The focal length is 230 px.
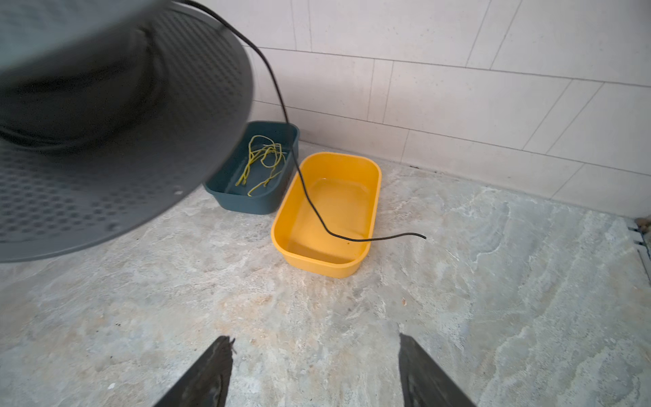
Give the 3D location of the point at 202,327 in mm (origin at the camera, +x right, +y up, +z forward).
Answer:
(-175, -160, 364)

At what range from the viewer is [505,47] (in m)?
0.36

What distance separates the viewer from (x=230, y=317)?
37.0 centimetres

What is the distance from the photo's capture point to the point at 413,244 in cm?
42.3

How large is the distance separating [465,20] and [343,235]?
0.38 metres

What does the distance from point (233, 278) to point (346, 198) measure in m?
0.27

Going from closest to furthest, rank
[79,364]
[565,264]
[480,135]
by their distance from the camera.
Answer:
[79,364], [565,264], [480,135]

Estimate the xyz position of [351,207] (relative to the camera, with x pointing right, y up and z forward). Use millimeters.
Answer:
(79, 21, 476)

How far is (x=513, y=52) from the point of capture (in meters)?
0.36

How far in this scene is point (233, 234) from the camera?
1.527ft

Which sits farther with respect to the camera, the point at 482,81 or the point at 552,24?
the point at 482,81

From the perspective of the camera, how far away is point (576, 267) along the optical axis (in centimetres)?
37.9

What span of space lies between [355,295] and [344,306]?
2.4 cm

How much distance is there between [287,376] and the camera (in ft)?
1.04

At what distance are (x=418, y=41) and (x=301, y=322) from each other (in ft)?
1.61

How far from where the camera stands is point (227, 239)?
0.46 m

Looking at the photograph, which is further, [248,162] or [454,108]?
[248,162]
